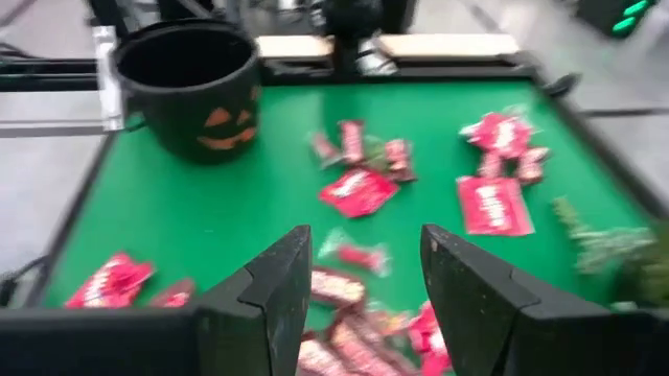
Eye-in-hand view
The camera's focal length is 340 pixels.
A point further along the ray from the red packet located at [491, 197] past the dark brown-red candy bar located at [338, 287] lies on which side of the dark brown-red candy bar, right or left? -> left
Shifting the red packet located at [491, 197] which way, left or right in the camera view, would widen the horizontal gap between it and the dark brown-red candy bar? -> right
